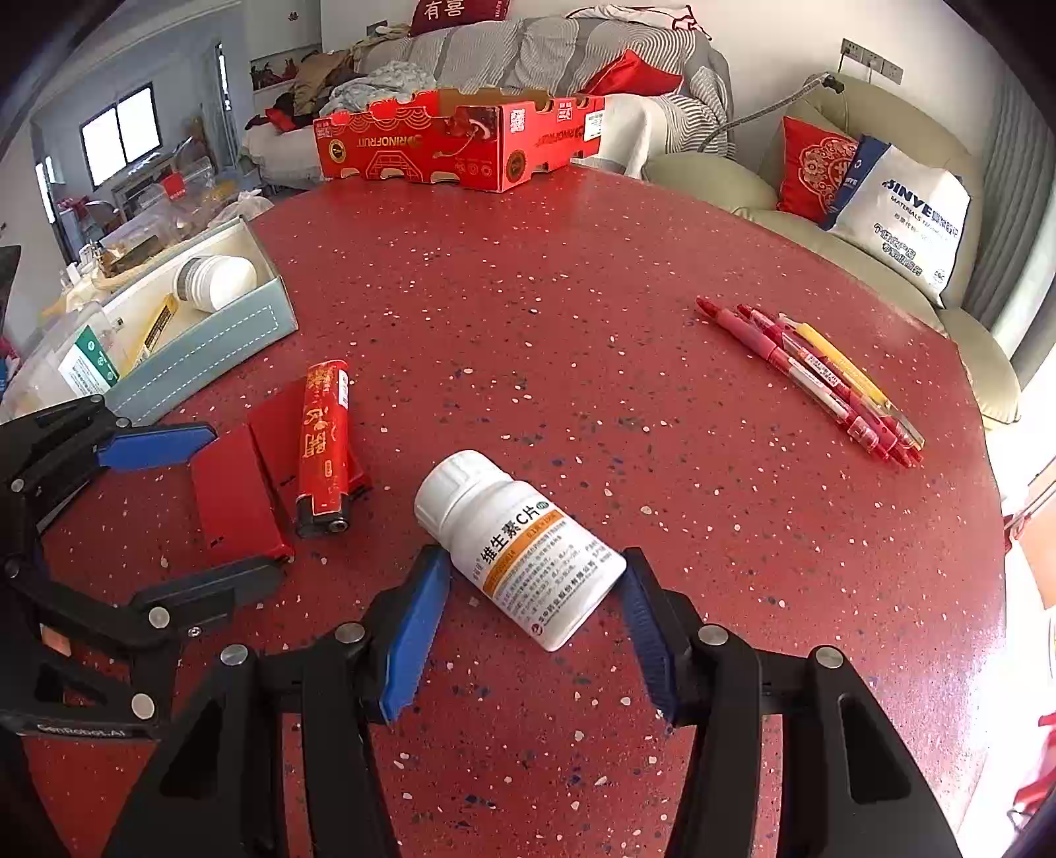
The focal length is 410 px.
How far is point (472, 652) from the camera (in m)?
0.11
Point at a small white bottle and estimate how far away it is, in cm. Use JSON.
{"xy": [522, 549], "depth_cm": 9.8}
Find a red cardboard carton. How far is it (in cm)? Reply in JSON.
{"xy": [489, 138], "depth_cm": 28.1}
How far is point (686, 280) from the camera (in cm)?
24.0
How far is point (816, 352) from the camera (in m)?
0.19
